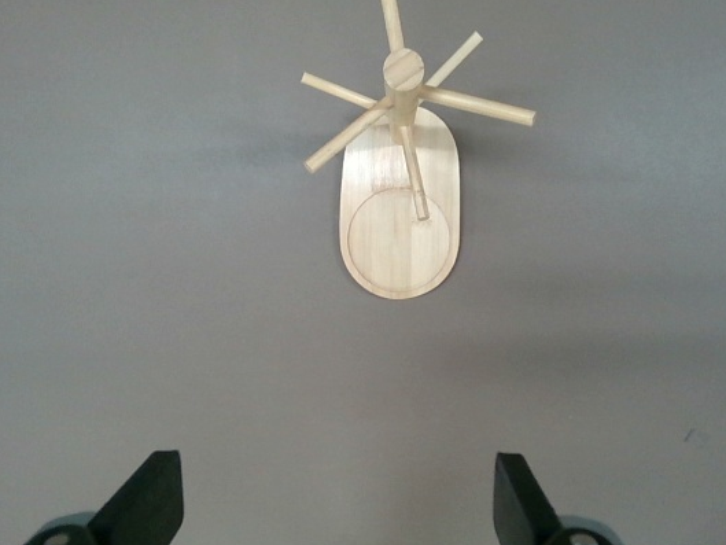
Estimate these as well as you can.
> Between the surface at column 559, row 413 and the surface at column 618, row 485, what's the distance?
Options: 54.1 cm | 12.0 cm | 25.5 cm | 5.7 cm
12.0 cm
> Guess how far the surface at column 324, row 457 is from the lens.
Options: 66.5 cm | 133.3 cm
66.5 cm
> Does the surface at column 570, row 256 sit beyond the 110 cm mark from the camera?
Options: Yes | No
No
> How far from the camera would you say the surface at column 423, row 455 is?
Options: 65.6 cm | 118.1 cm | 383.5 cm | 212.8 cm
65.6 cm
> What's the range from the camera to the surface at column 618, row 485?
Options: 64.4 cm | 115.3 cm
64.4 cm
> Estimate, in the real 3D scene, the distance from the surface at column 324, row 457 to the surface at column 553, row 419.
Options: 28.7 cm | 18.8 cm | 8.0 cm | 12.2 cm
28.7 cm
> What distance is the surface at column 559, row 413 from the camera at?
Options: 63.8 cm | 104.6 cm
63.8 cm
> In this photo, does the surface at column 680, row 427 lie less than 30 cm from the point the shot was taken from?
Options: No | Yes
No
